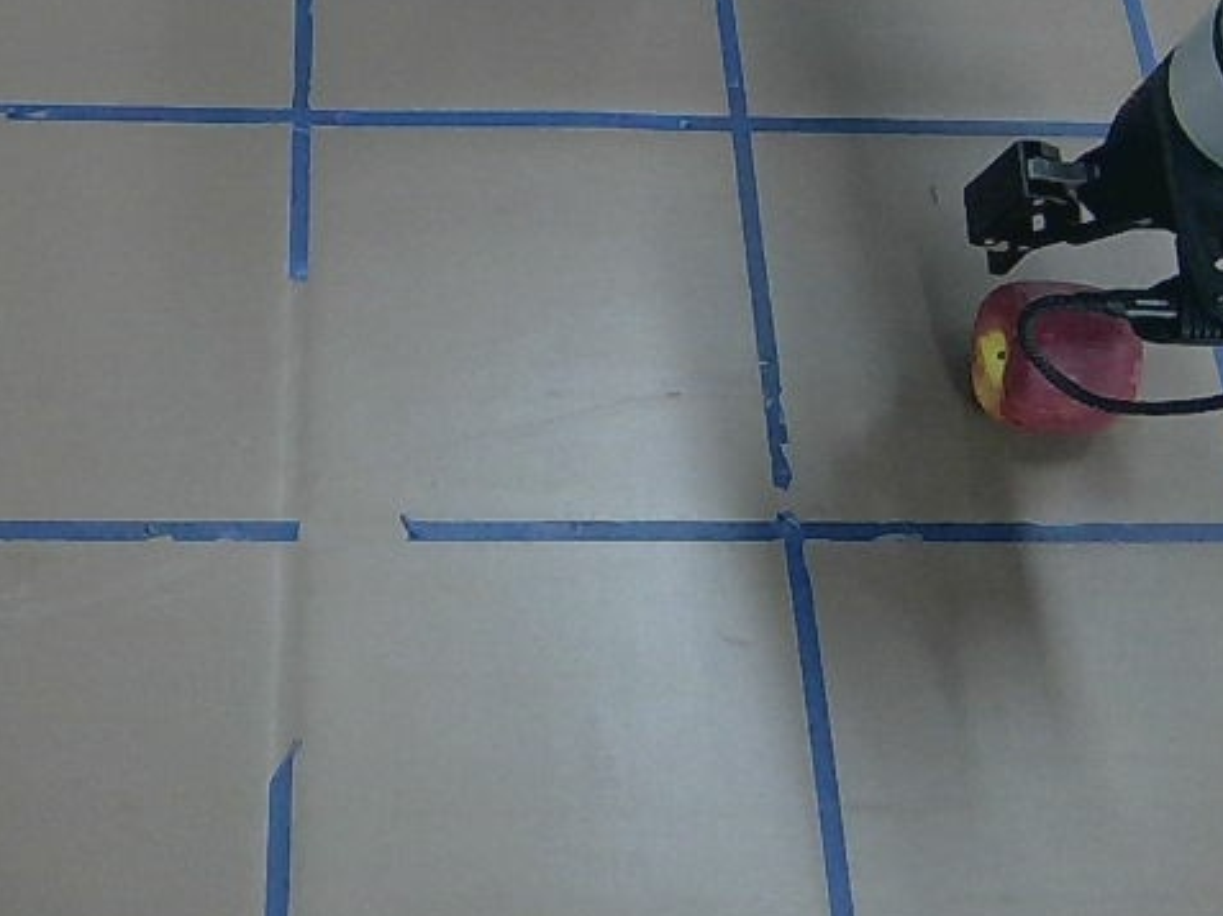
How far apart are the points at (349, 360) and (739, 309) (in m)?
0.205
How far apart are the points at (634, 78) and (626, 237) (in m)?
0.102
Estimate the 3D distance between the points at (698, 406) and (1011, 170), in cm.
20.9
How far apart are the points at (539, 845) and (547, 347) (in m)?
0.245
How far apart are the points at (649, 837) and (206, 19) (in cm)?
49.6
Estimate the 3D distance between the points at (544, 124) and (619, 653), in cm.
29.9
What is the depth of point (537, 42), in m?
1.004
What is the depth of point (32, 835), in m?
0.776
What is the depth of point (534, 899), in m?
0.772
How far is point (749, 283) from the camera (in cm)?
93.3
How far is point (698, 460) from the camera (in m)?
0.883
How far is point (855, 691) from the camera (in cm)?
82.8
